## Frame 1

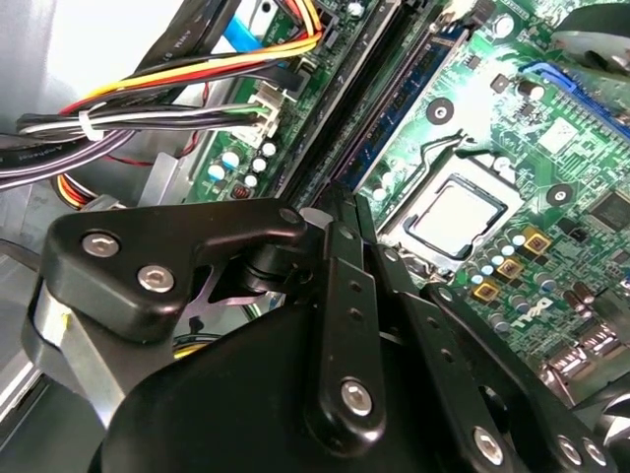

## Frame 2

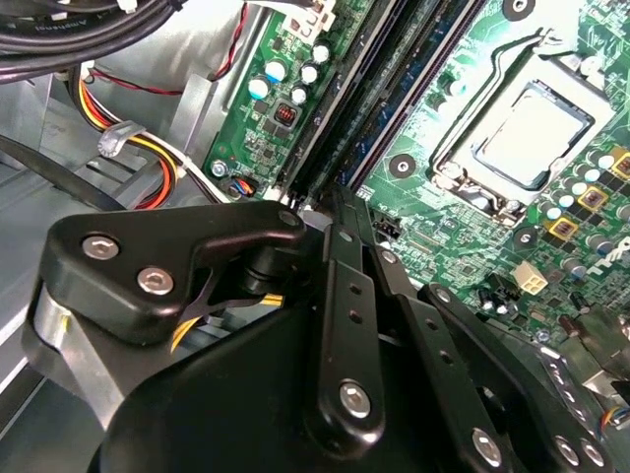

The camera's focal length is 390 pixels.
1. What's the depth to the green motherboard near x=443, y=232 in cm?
Around 19.6 cm.
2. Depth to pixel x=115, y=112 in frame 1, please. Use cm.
Around 12.1 cm.
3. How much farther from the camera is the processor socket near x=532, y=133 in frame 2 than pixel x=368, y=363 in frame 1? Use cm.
9.0 cm.
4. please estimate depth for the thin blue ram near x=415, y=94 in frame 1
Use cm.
Around 16.3 cm.
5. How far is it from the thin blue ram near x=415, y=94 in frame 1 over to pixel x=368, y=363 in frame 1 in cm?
Around 12.6 cm.
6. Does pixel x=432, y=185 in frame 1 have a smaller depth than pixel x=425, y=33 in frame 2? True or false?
False.
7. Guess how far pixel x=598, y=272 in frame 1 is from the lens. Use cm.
Around 21.0 cm.
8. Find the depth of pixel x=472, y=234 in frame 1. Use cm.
Around 19.5 cm.
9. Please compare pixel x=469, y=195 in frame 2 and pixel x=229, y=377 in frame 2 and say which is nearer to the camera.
Pixel x=229, y=377 in frame 2.
